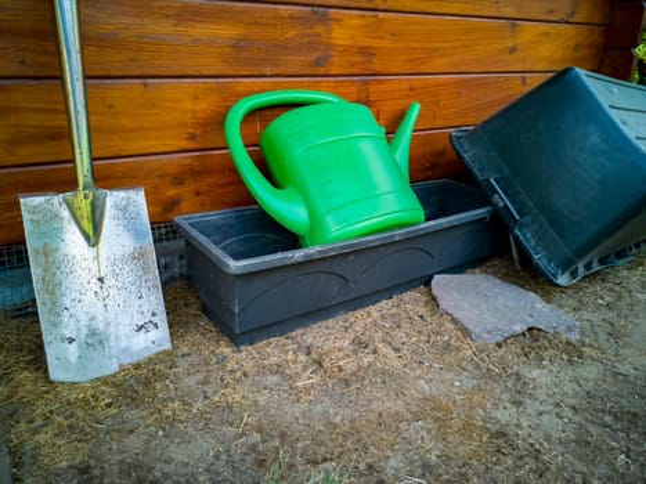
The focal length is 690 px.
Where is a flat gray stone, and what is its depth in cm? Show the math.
Position in the image: (497, 307)
Opposite edges: (432, 289), (577, 329)
Size in pixels = sqrt((577 - 432)**2 + (329 - 289)**2) = 150 px
True size ~ 26.3 cm
Depth = focal length * true size / size in pixels = 690 * 26.3 / 150 = 121.0 cm
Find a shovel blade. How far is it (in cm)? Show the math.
Position in the image: (94, 286)
Opposite edges: (64, 194), (109, 374)
Size in pixels = sqrt((109 - 64)**2 + (374 - 194)**2) = 186 px
True size ~ 27.1 cm
Depth = focal length * true size / size in pixels = 690 * 27.1 / 186 = 100.5 cm
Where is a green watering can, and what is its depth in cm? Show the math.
Position in the image: (327, 166)
Opposite edges: (226, 119), (423, 213)
Size in pixels = sqrt((423 - 226)**2 + (213 - 119)**2) = 218 px
True size ~ 37.1 cm
Depth = focal length * true size / size in pixels = 690 * 37.1 / 218 = 117.4 cm
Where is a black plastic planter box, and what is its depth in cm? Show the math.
Position in the image: (324, 274)
Opposite edges: (194, 285), (490, 233)
Size in pixels = sqrt((490 - 194)**2 + (285 - 233)**2) = 301 px
True size ~ 50.3 cm
Depth = focal length * true size / size in pixels = 690 * 50.3 / 301 = 115.3 cm
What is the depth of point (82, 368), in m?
1.003
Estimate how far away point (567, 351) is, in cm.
112.8
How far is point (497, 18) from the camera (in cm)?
158.3
